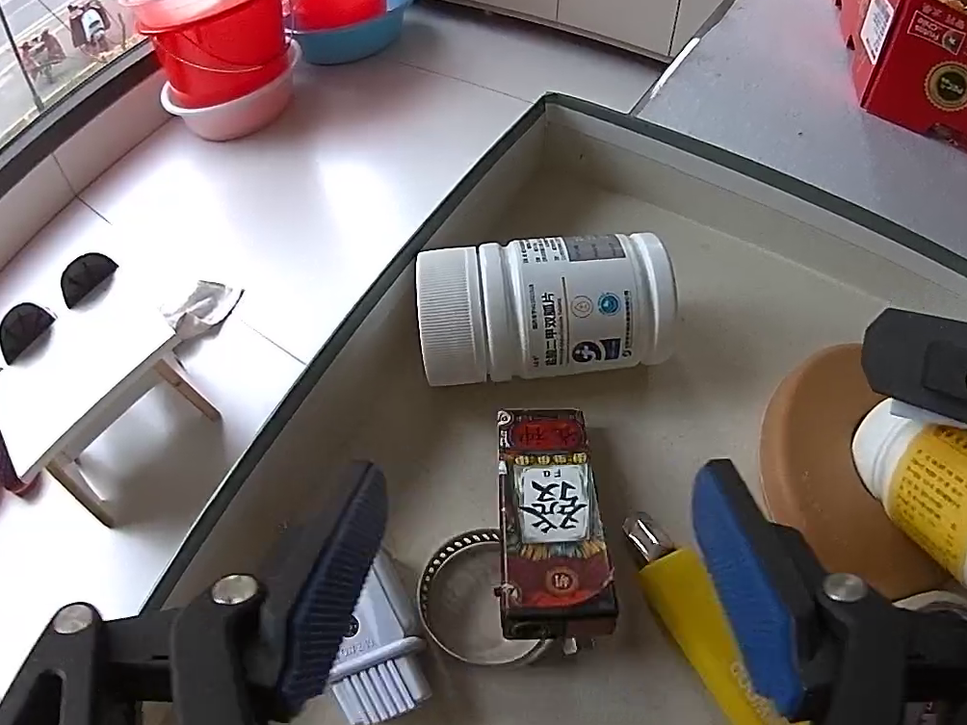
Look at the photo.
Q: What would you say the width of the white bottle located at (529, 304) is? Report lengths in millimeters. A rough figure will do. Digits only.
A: 37
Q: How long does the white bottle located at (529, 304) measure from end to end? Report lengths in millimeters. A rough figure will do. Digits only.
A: 67
